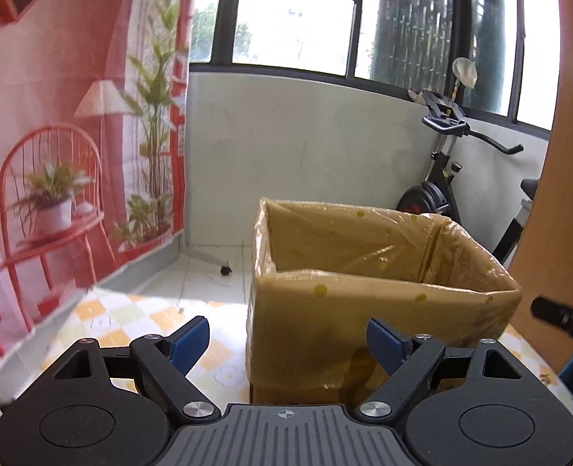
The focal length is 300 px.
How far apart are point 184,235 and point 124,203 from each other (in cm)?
52.5

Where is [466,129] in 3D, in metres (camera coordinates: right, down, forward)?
(0.639, -0.381, 0.887)

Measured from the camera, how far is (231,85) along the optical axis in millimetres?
1367

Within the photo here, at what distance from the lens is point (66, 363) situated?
0.222ft

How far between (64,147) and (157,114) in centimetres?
45.2

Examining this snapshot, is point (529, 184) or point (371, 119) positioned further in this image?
point (371, 119)

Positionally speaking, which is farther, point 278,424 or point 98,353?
point 98,353

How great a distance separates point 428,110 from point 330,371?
177.3 cm

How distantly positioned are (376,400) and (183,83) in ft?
4.49

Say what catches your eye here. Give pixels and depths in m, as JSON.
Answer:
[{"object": "pink printed backdrop", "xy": [51, 139], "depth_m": 0.638}, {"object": "box", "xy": [372, 300], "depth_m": 0.230}, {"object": "checked tablecloth", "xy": [104, 320], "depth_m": 0.420}]

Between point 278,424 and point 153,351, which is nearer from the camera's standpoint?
point 278,424

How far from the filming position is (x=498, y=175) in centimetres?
117.1

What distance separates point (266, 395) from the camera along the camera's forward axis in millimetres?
276

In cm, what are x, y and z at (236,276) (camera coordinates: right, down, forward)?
(-24.6, 21.4, 145.5)

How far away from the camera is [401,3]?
1.41 meters

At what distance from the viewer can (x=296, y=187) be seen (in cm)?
166.5

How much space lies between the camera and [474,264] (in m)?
0.33

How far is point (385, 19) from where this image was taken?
145.9 cm
